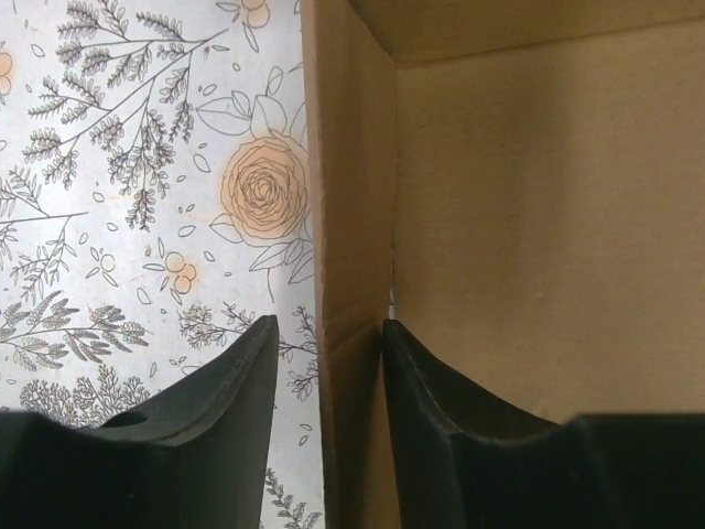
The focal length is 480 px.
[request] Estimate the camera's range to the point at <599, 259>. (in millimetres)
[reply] The point at <599, 259> sits about 142 mm away.
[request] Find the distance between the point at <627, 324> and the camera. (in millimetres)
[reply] I'd say 140 mm.
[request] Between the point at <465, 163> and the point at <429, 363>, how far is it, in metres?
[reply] About 0.075 m.
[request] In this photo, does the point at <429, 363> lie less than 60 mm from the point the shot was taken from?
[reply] no
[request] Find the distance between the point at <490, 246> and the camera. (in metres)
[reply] Approximately 0.152 m.
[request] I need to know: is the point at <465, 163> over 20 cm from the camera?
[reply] no
